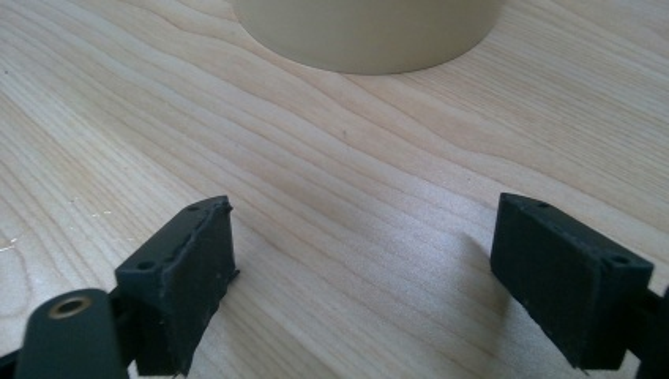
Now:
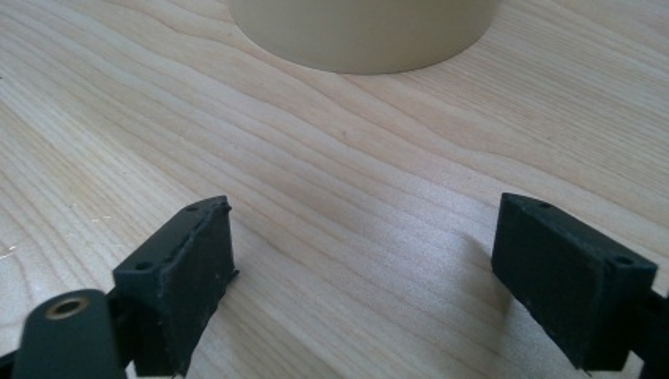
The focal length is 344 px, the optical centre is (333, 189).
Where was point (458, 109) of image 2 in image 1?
[459, 111]
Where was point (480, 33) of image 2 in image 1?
[483, 35]
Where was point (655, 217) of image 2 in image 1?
[654, 222]
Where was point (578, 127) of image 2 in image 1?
[579, 130]
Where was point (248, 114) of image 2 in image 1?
[249, 112]
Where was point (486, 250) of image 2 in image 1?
[484, 251]
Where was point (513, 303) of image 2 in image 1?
[510, 305]
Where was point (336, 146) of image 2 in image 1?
[336, 145]
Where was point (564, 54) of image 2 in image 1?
[566, 57]
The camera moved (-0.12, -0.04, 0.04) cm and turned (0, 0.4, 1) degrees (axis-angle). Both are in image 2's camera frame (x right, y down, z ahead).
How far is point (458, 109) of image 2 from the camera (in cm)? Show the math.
Match in image 1: (459, 111)
Lens distortion: small
Corrected for the turn = (459, 111) rotated by (0, -0.4, -1) degrees = (455, 109)
Parallax in x = 455 - 458 = -3 px, too small to triangulate
Estimated depth ~ 13.1 cm
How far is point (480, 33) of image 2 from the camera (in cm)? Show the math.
Match in image 1: (483, 35)
Lens distortion: small
Corrected for the turn = (483, 35) rotated by (0, -0.4, -1) degrees = (477, 33)
Parallax in x = 477 - 480 = -3 px, too small to triangulate
Estimated depth ~ 14.7 cm
